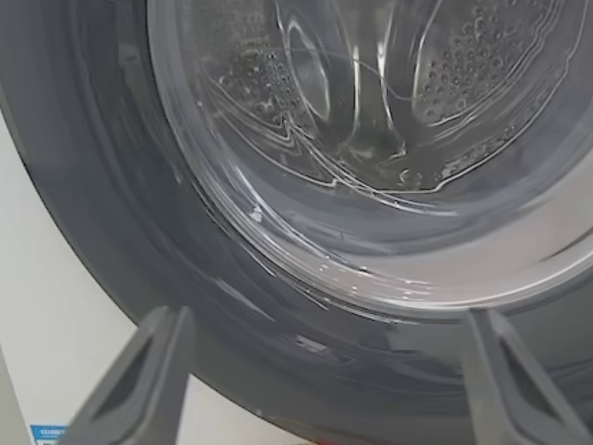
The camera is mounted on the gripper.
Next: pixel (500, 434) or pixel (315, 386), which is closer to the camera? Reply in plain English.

Pixel (500, 434) is nearer.

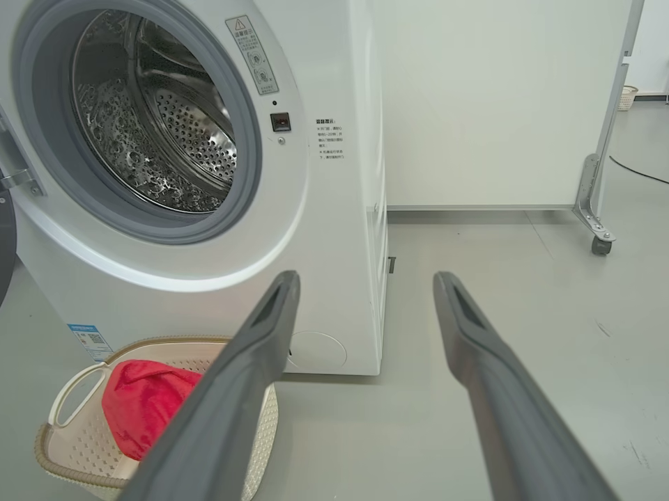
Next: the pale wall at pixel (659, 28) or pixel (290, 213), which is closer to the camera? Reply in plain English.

Pixel (290, 213) is nearer.

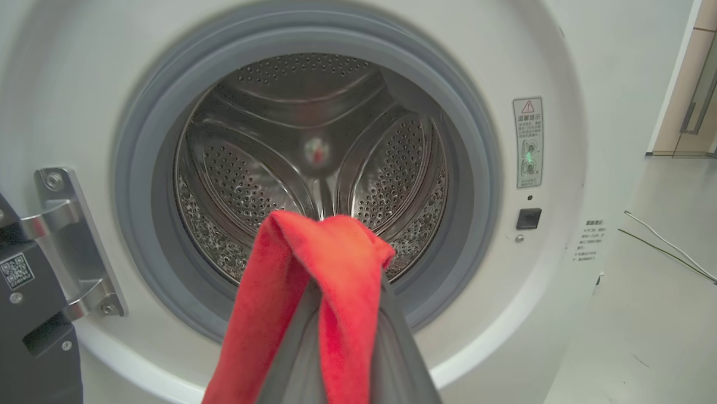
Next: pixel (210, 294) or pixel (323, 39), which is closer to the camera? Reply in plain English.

Pixel (323, 39) is nearer.

